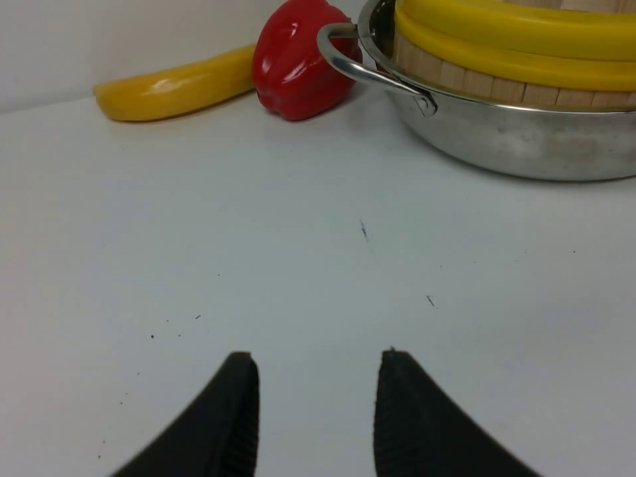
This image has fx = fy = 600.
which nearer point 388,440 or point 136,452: point 388,440
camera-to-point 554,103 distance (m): 0.326
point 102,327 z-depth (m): 0.301
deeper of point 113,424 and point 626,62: point 626,62
